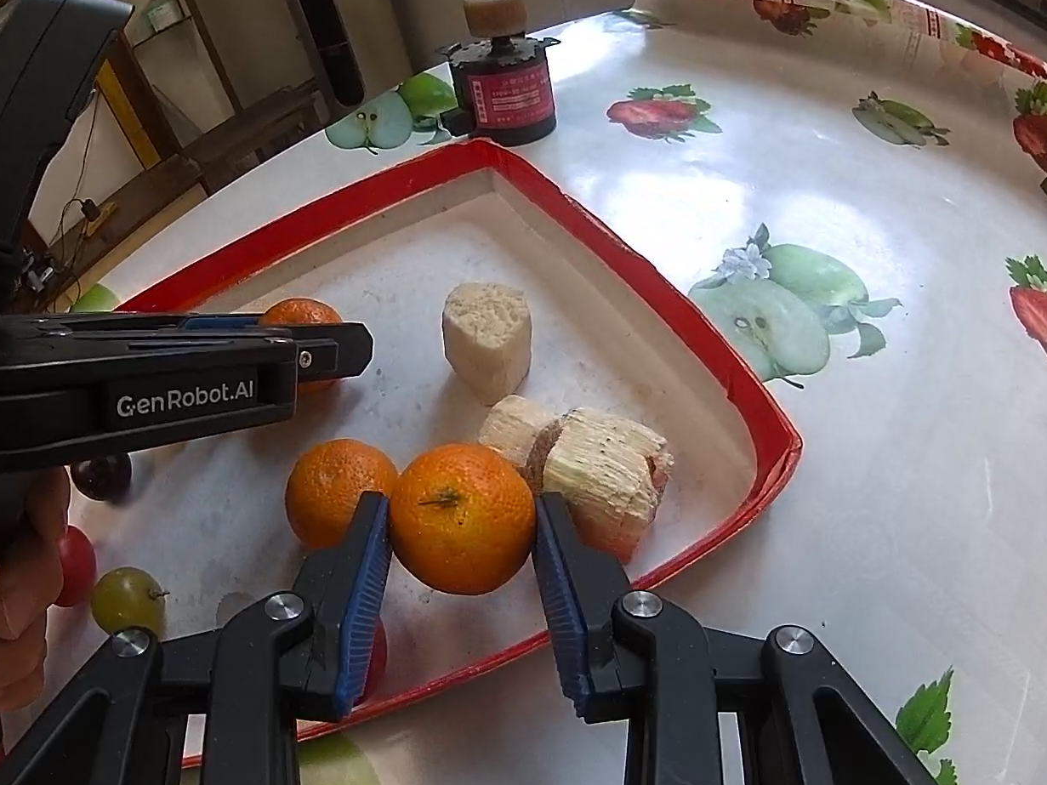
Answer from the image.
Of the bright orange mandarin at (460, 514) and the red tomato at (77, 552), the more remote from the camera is the red tomato.
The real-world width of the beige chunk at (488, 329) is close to 28 mm.
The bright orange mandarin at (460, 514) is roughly 32 mm across.
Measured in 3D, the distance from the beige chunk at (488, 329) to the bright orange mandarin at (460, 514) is 66 mm.
